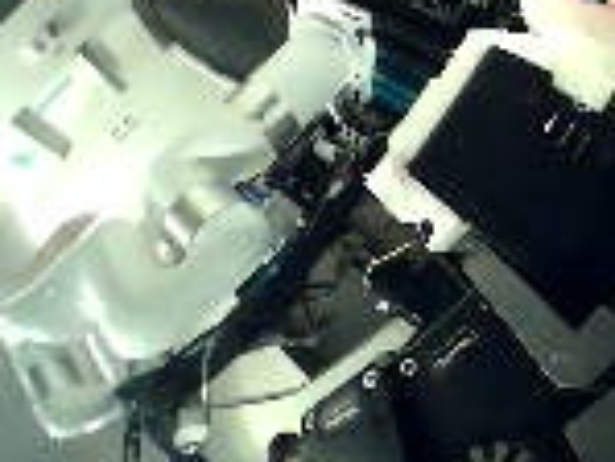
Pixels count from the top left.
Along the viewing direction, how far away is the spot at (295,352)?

3868 mm

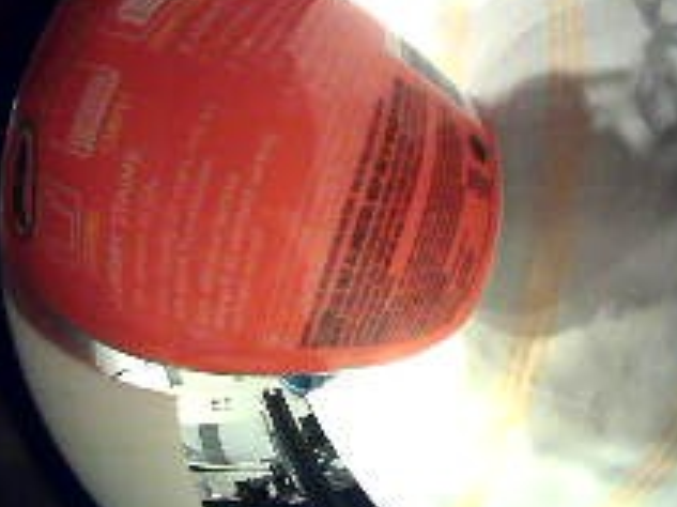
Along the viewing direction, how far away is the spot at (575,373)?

46 mm

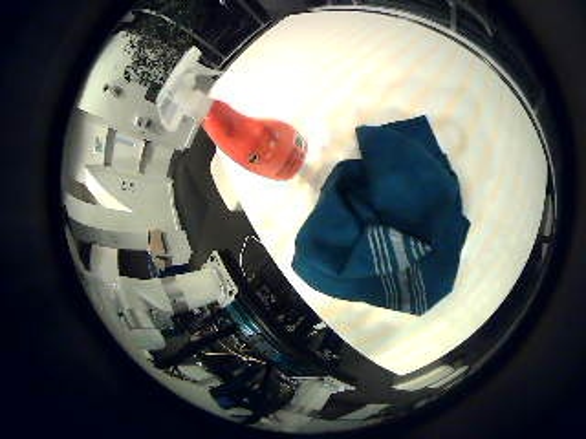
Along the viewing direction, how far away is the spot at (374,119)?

263 mm

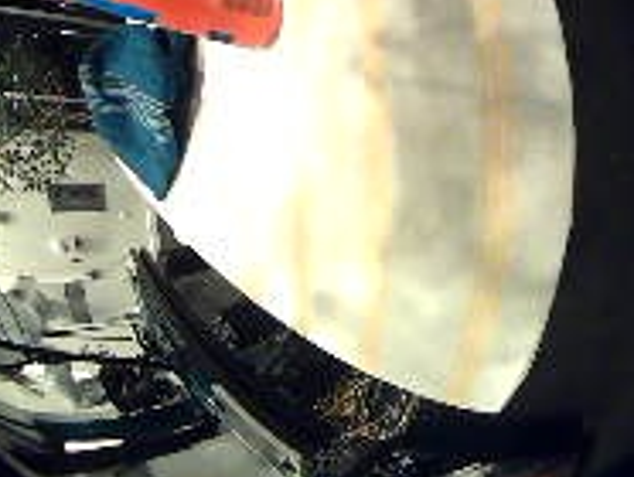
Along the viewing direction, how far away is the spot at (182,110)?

299 mm

